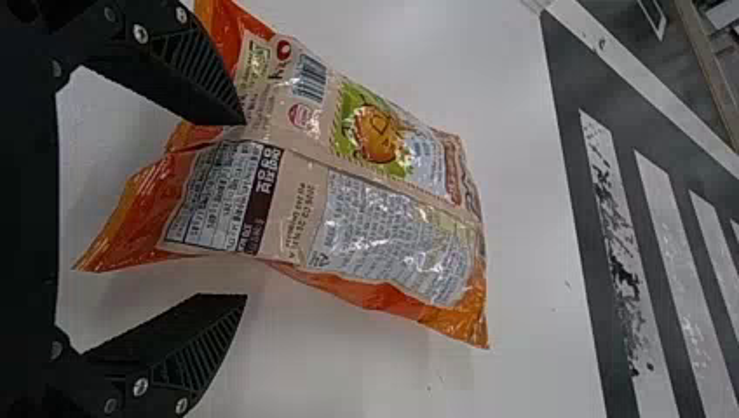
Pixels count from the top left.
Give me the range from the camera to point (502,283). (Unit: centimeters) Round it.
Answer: Somewhere near 34 centimeters.
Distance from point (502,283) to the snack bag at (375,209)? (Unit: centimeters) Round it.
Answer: They're about 19 centimeters apart.
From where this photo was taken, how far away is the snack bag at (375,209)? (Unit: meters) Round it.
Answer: The camera is 0.20 meters from the snack bag at (375,209).
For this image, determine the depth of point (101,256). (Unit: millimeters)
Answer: Its depth is about 157 millimeters.
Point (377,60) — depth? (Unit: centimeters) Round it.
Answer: Approximately 35 centimeters.
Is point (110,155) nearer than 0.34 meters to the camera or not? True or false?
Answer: True
